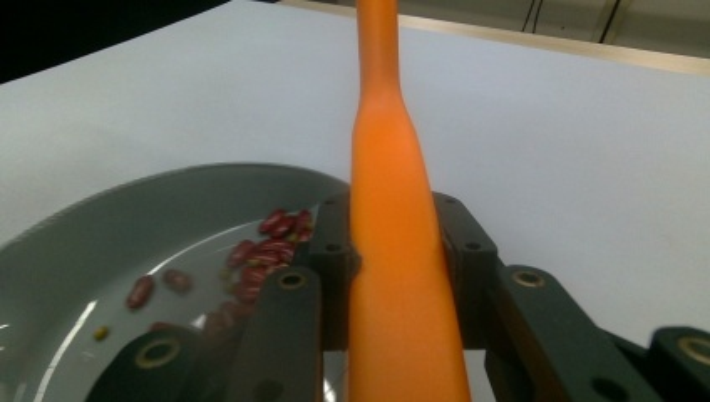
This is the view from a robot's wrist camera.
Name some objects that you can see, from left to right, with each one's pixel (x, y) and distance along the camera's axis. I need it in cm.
1. gray bowl: [64, 283]; 15.1 cm
2. red kidney bean: [143, 288]; 16.0 cm
3. red kidney bean: [180, 282]; 16.4 cm
4. red kidney bean: [283, 226]; 18.2 cm

